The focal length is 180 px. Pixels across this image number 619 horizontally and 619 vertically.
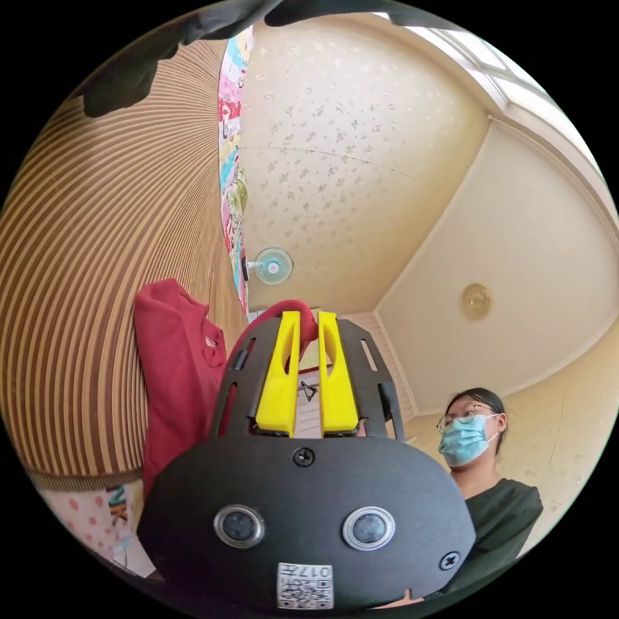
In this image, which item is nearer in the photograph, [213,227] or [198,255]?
[198,255]

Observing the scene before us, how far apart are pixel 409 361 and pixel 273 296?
10.036 feet

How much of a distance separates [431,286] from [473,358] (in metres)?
1.410

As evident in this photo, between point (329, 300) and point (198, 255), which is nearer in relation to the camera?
point (198, 255)

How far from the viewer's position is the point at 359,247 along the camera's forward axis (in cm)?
251.1

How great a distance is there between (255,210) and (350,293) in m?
2.342

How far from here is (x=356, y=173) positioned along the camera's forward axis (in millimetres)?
1532

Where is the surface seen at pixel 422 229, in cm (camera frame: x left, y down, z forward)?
(-177.0, -140.1, 240.4)

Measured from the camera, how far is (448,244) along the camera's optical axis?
2.223m

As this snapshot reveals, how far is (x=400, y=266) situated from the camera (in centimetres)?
312.7

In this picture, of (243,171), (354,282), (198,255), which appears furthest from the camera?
(354,282)

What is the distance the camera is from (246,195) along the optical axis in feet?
4.440

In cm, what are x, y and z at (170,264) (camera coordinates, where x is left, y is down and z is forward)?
(26.7, -9.8, 27.3)

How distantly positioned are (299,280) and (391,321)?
2.389 meters

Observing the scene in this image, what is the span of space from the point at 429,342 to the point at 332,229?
8.591 ft

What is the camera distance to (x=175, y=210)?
273 mm

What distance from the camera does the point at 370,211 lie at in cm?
199.3

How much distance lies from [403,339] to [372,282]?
4.706ft

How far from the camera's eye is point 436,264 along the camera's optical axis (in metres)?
2.522

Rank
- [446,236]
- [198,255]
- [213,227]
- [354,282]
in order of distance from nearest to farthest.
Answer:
[198,255] < [213,227] < [446,236] < [354,282]

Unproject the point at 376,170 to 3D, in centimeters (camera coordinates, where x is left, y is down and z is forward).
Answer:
(-69.0, -157.6, 151.6)

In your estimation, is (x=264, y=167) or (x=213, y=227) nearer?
(x=213, y=227)

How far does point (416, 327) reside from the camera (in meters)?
3.213
